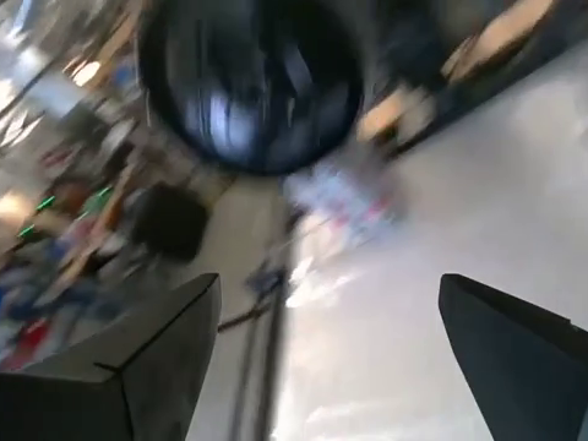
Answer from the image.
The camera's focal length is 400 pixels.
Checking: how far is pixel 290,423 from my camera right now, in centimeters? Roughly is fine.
54
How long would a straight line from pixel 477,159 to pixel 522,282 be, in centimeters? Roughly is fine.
20
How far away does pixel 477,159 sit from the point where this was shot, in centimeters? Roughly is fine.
53
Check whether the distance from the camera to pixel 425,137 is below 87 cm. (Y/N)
Y.
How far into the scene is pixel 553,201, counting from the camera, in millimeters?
421
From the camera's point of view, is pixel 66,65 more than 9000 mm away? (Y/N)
N.
